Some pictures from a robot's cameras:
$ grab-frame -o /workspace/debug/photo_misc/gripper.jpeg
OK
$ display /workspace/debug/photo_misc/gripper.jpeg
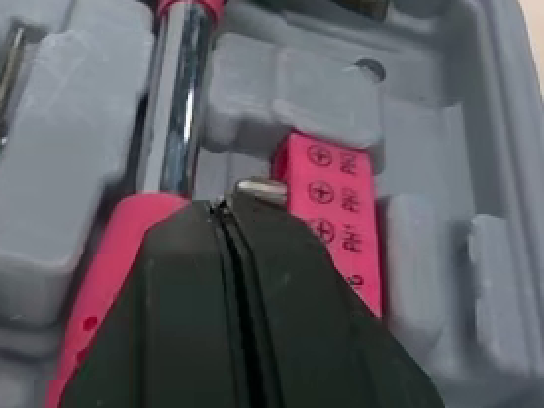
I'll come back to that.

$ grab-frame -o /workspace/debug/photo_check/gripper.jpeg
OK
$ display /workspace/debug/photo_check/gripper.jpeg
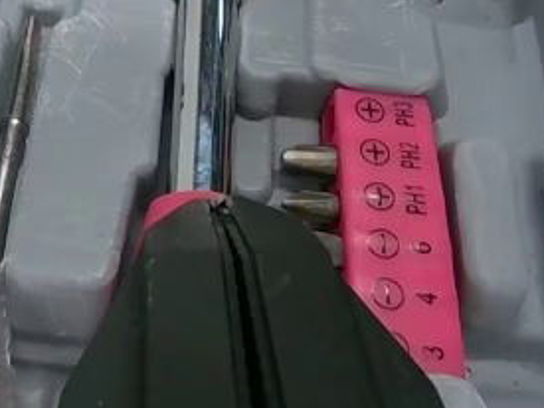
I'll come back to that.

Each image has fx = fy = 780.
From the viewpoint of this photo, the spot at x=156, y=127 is 11.6 cm away.
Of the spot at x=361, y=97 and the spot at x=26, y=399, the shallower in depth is the spot at x=26, y=399.
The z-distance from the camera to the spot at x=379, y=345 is 7.2 cm.
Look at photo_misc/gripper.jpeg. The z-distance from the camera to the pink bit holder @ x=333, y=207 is 13.5 cm.
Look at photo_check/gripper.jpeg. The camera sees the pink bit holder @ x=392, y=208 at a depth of 11.6 cm.
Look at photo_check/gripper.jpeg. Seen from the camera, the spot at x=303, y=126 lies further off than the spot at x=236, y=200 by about 2.8 cm.
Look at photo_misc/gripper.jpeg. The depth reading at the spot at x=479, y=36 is 17.8 cm.
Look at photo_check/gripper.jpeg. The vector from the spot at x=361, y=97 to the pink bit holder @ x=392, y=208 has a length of 2.0 cm.
